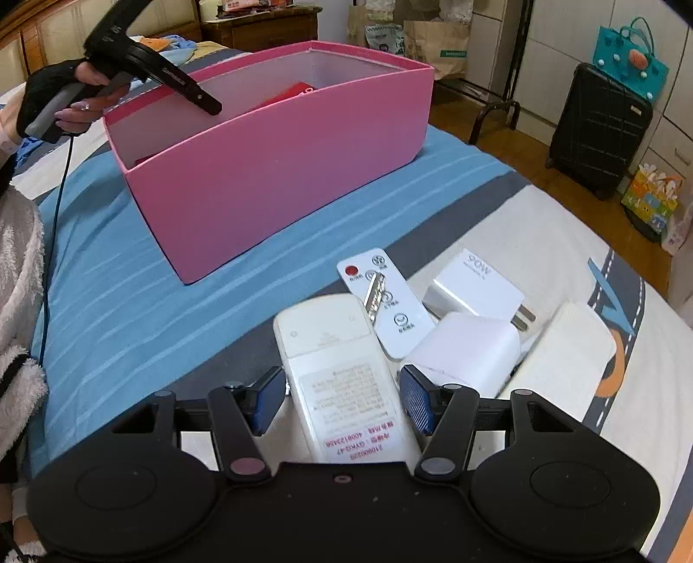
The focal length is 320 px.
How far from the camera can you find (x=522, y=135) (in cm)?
125.6

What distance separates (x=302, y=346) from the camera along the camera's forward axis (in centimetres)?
14.6

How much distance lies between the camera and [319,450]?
0.428ft

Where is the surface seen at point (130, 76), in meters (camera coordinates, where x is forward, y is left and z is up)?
(0.187, 0.189, 0.203)

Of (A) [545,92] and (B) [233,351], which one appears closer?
(B) [233,351]

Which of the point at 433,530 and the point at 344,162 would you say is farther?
the point at 344,162

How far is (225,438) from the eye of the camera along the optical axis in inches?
2.63

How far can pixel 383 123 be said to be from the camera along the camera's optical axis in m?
0.25

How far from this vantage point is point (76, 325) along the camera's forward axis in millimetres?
214

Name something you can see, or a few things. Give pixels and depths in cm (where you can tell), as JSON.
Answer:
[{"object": "red button", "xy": [351, 270], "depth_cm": 23.0}, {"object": "white remote", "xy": [341, 372]}, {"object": "black suitcase", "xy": [599, 126]}]

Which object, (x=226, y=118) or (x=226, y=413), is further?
(x=226, y=118)

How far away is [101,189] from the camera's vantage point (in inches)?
12.73

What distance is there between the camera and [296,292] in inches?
8.67

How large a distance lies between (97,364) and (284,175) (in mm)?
207

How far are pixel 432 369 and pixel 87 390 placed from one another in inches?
9.66

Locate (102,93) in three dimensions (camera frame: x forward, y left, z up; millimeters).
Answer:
(184, 217, 190)

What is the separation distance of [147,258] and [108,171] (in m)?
0.25

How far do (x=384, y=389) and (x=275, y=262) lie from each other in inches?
5.27
